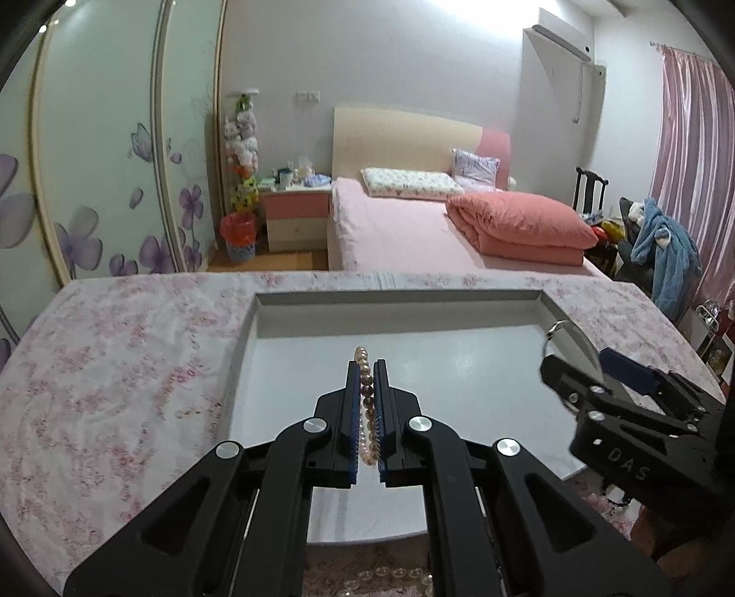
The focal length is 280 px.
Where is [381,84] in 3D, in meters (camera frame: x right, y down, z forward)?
(0.105, -1.593, 1.665)

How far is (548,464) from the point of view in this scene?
0.512ft

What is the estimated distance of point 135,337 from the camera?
228 mm

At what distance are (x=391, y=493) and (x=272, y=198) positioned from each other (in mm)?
1903

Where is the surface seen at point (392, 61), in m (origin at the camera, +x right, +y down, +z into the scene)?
(0.191, -1.770, 1.557)

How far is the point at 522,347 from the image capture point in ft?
0.869

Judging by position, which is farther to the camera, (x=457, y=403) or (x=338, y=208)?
(x=338, y=208)

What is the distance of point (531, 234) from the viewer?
107.7 cm

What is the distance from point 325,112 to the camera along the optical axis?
174.7 cm

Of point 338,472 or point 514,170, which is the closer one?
point 338,472

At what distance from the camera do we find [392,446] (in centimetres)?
7.1

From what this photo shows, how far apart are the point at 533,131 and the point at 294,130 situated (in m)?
2.103

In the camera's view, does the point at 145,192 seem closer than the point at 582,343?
No

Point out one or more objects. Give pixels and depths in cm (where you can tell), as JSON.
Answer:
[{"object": "grey tray", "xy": [395, 299], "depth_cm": 27.7}, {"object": "pink pearl bracelet", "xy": [365, 391]}, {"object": "bangle", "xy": [570, 335]}, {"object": "wardrobe", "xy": [92, 161]}, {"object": "cloth-covered table", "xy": [115, 368]}, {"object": "bed", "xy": [414, 230], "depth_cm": 131.7}]

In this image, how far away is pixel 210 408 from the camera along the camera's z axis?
0.185 meters

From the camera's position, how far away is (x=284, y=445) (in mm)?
65

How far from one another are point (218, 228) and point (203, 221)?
258 mm
